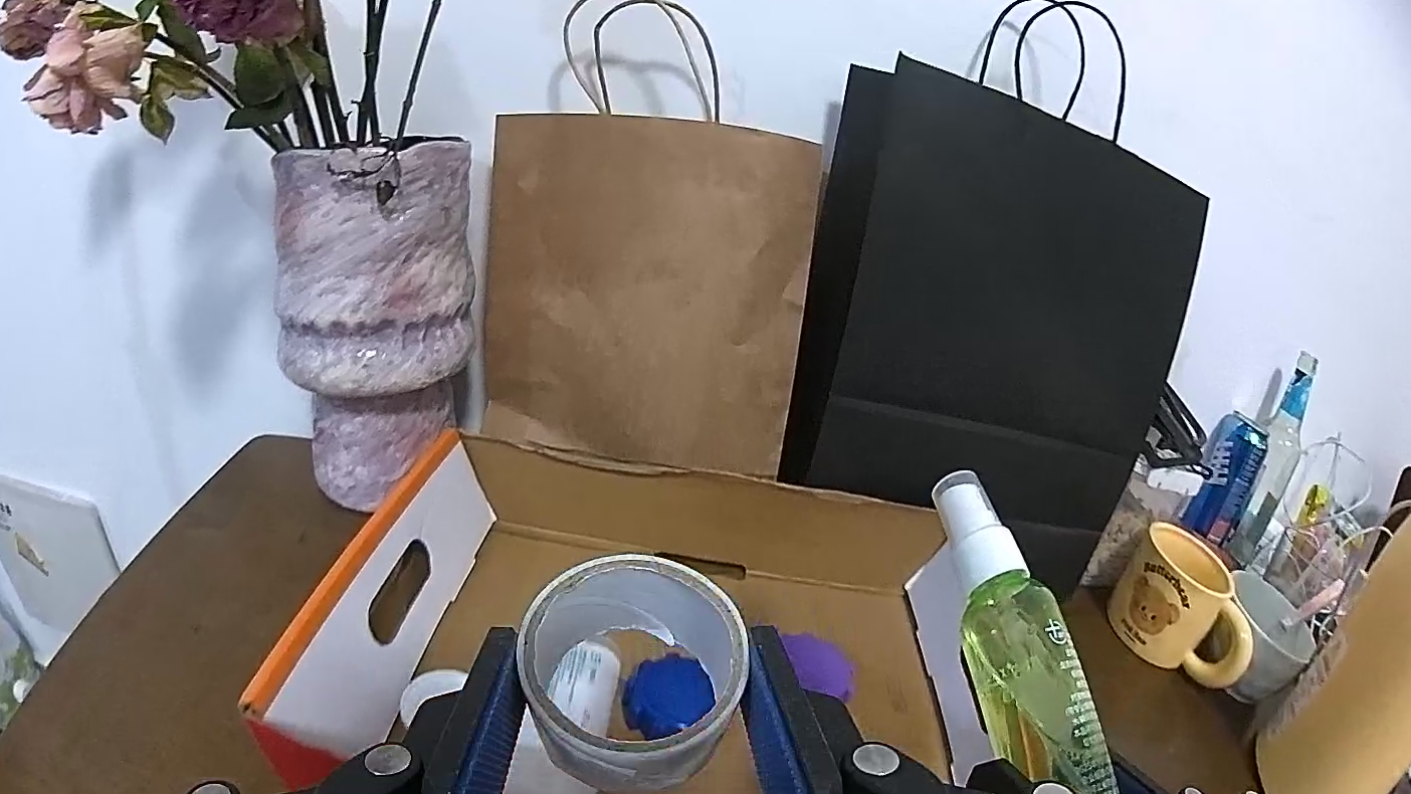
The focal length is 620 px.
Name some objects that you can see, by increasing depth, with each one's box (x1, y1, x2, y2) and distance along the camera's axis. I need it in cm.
blue ball: [622, 654, 715, 741], 27.3 cm
black paper bag: [782, 56, 1208, 597], 29.1 cm
purple ball: [780, 632, 855, 703], 29.8 cm
marbled ceramic vase: [273, 140, 475, 511], 30.5 cm

